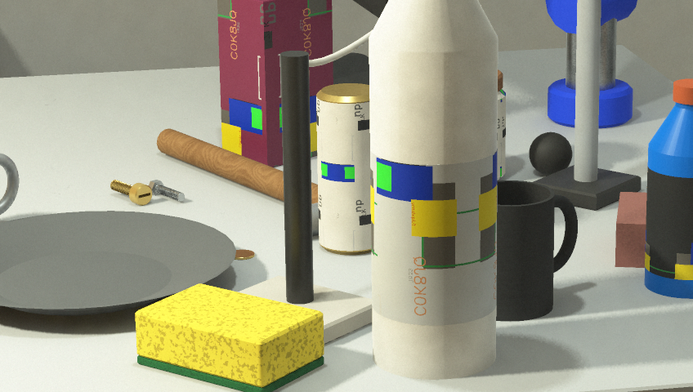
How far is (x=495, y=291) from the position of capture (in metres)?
1.46

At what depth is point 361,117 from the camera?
1.67m

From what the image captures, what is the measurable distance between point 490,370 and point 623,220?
26.1cm

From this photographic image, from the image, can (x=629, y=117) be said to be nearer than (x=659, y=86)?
Yes

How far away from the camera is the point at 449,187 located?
1.41 meters

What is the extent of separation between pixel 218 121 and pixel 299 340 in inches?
28.07

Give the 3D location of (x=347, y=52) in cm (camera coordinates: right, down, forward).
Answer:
(0.1, -10.7, 155.3)

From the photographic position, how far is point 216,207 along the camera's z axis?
1.84m

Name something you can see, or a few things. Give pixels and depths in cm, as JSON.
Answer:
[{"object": "mug", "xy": [529, 248], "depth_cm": 154.0}, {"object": "coin", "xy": [244, 254], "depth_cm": 170.9}]

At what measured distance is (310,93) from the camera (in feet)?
6.48

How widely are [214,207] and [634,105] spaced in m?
0.54

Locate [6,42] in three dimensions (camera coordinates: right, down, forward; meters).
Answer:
(-0.729, -0.331, 4.477)

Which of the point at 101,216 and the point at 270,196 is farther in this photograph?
the point at 270,196

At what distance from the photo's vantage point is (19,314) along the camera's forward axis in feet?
5.20

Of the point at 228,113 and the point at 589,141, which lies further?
the point at 228,113

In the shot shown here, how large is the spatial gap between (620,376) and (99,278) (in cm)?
44.1

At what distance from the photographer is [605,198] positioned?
1823 millimetres

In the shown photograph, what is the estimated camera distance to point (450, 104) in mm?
1390
